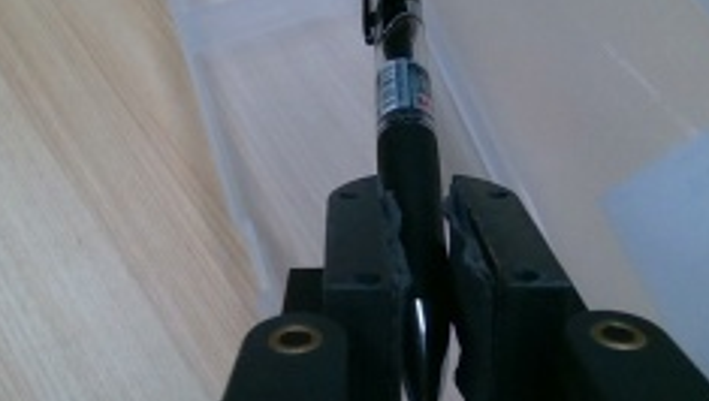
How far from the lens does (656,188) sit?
0.204 m

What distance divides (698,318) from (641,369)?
14.5 cm

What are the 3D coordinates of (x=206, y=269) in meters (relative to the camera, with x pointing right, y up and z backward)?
(-0.044, -0.021, -0.197)

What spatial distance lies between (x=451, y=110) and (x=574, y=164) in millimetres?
44

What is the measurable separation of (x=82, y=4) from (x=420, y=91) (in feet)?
0.535

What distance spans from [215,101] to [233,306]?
7.0 centimetres

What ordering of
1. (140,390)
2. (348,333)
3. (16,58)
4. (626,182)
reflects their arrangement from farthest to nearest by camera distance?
1. (16,58)
2. (626,182)
3. (140,390)
4. (348,333)

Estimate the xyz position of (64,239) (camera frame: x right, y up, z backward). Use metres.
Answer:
(-0.088, -0.012, -0.202)

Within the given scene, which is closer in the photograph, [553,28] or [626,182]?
[626,182]

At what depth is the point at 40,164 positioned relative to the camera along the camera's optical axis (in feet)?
0.692

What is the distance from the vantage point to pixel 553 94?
218 millimetres

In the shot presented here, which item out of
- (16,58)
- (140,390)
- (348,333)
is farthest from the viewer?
(16,58)

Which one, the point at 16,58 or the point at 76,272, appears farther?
the point at 16,58

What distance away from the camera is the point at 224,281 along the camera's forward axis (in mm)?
196

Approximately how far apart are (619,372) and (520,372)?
0.015 meters

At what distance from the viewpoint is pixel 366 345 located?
0.077 metres

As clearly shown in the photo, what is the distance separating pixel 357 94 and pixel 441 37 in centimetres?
3.8

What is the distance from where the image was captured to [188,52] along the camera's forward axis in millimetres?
225

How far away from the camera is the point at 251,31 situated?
22.9 centimetres

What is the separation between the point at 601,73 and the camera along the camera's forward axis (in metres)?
0.220

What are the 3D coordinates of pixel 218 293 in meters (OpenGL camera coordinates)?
(-0.040, -0.027, -0.195)

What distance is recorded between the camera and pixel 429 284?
3.74 inches

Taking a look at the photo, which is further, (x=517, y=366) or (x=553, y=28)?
(x=553, y=28)
